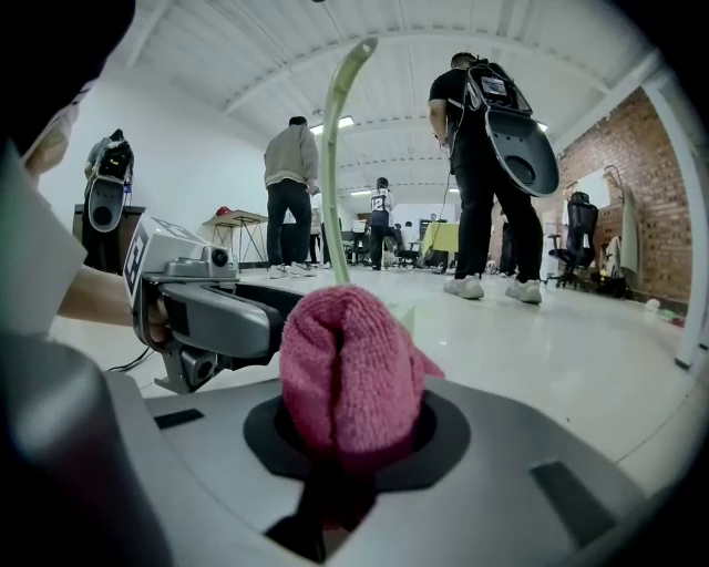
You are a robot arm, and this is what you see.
How far back from the lens is the spot at pixel [440, 168] in feet?
Answer: Roughly 13.1 feet.
How far back from the lens is the spot at pixel [248, 163] in feet?
Answer: Roughly 8.0 feet.
How far back from the lens is the spot at pixel [249, 218] in feet?
Answer: Roughly 6.4 feet.
How far back from the lens is the spot at pixel [238, 178] in feet?
Answer: Roughly 7.6 feet.
How far back from the lens is the spot at pixel [242, 205] in feet?
Answer: Roughly 8.3 feet.
How far back from the lens is the spot at pixel [345, 152] in feet?
Answer: Roughly 11.9 feet.
Camera distance of the spot at pixel [265, 202] in feet?
Answer: Roughly 9.9 feet.
Measure the spot at pixel [265, 202] to the spot at pixel [345, 152], straight line. [feet]
Answer: Roughly 7.8 feet.
